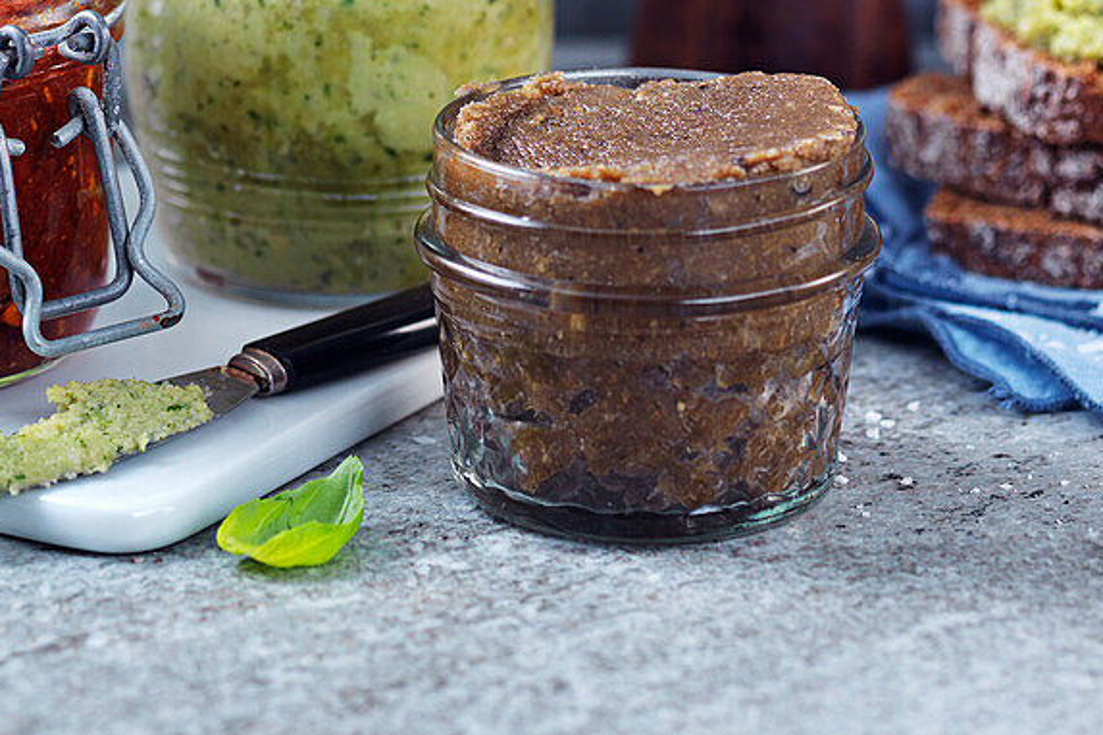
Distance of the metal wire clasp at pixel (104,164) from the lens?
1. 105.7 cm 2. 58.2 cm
2. 58.2 cm
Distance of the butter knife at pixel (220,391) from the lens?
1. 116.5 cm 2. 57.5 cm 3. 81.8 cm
2. 57.5 cm
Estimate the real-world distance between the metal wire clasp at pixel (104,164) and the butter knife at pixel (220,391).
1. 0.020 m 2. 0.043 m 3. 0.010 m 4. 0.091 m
2. 0.043 m
